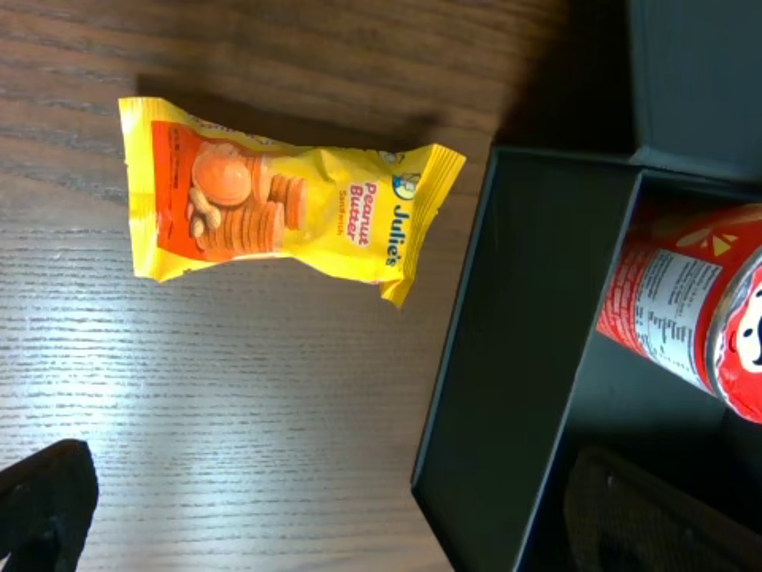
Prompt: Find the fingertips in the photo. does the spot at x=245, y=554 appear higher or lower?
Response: lower

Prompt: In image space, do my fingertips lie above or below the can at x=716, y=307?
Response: below

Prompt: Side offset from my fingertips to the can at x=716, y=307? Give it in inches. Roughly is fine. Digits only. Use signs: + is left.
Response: -5

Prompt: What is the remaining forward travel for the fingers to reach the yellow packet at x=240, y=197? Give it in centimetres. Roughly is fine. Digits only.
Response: 10

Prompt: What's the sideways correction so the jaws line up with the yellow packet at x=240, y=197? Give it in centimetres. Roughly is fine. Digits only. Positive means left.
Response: 3

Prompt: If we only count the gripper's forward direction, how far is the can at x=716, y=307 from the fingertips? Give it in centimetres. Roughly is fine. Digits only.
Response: 7

